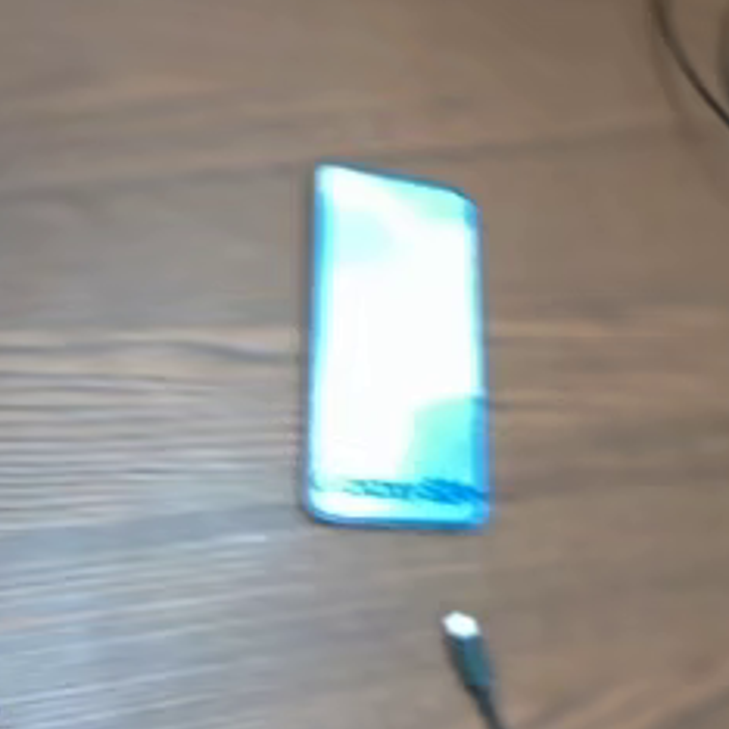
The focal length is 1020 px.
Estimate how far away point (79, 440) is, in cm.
36.1
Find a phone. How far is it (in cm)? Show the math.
Position in the image: (397, 425)
Edge pixels: (397, 179), (397, 524)
Size in the image = 524 - 179 = 345 px
True size ≈ 15.3 cm
Distance from the camera = focal length · true size / size in the image = 1020 · 15.3 / 345 = 45.2 cm
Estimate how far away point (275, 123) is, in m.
0.454
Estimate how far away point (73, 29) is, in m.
0.425
